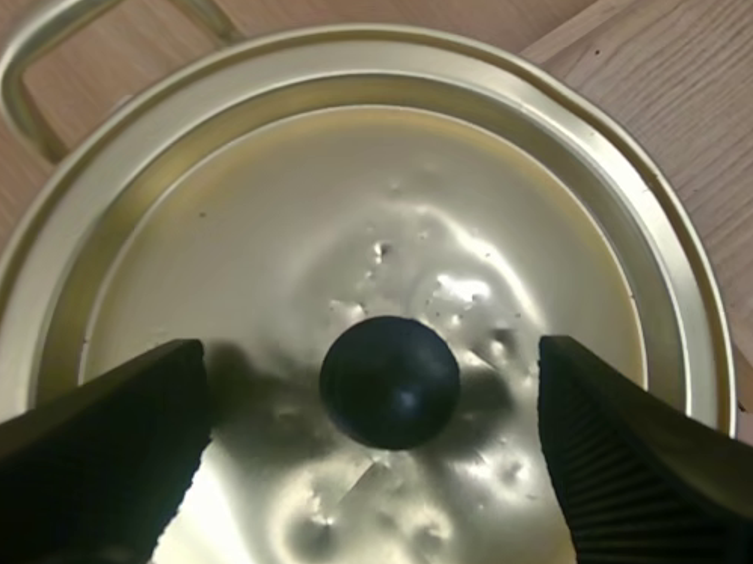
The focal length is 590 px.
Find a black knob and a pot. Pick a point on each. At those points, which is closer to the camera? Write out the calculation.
Black knob: at (388, 373), depth ≈ 11.2 cm
Pot: at (314, 181), depth ≈ 14.1 cm
Compare the depths: 11.2 < 14.1
Closer to the camera: black knob
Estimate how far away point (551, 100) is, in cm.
15.1
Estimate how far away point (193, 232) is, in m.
0.135
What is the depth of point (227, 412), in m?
0.125
